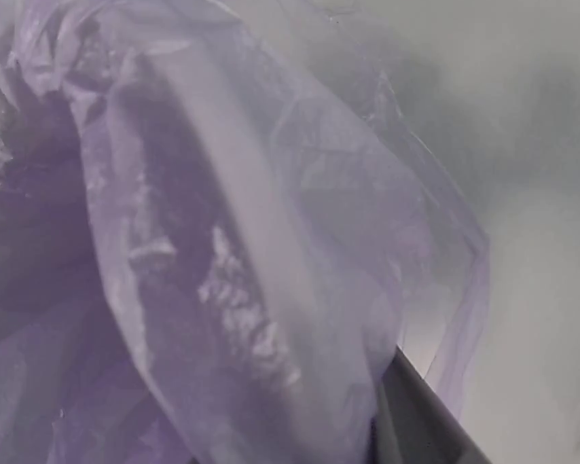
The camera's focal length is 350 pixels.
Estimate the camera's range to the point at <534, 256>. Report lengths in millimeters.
approx. 250 millimeters

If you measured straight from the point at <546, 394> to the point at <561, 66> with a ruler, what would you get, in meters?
approx. 0.290 meters

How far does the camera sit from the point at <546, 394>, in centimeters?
approx. 23.7 centimeters

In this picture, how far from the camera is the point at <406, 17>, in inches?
approx. 12.4 inches

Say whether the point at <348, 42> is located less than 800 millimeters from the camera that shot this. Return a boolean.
true

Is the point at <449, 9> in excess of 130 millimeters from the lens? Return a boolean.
true

